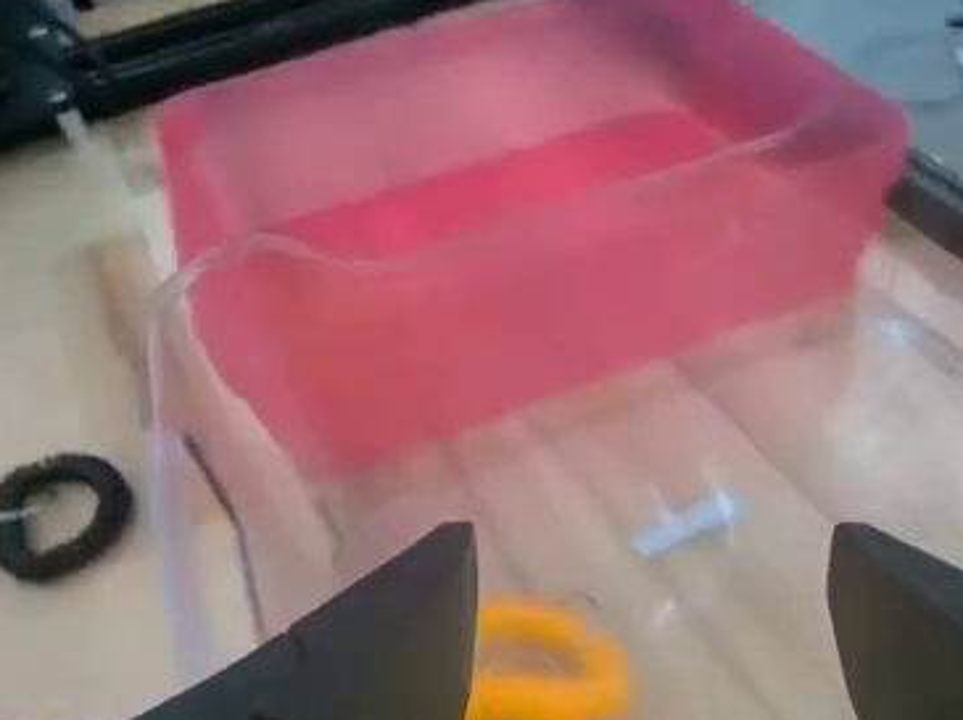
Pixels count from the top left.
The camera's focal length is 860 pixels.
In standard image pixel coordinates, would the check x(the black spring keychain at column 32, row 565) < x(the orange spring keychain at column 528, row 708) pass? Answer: yes
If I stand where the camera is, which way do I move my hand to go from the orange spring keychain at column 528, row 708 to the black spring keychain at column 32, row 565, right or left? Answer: left
